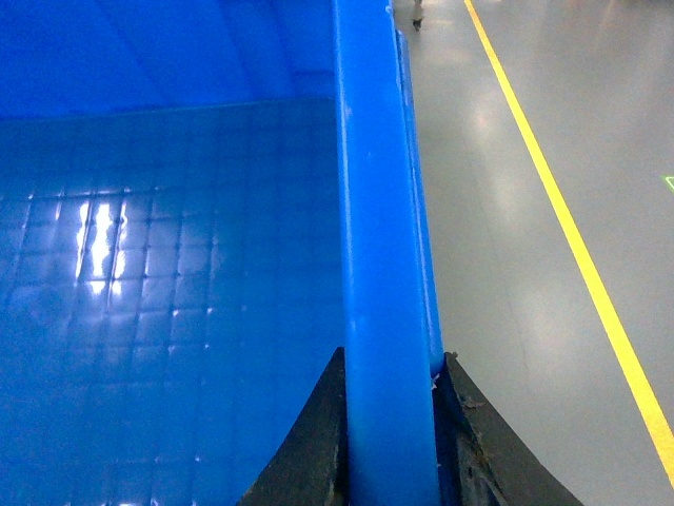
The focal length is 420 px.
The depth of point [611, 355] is 122.6 cm.
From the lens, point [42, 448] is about 22.7 cm away.
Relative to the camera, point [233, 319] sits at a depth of 24.3 cm.
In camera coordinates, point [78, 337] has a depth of 24.9 cm.
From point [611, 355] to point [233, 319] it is 131.8 cm.
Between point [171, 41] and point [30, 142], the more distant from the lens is point [30, 142].
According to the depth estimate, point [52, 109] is 29.8 cm from the camera.
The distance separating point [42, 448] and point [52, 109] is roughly 22.6 cm.
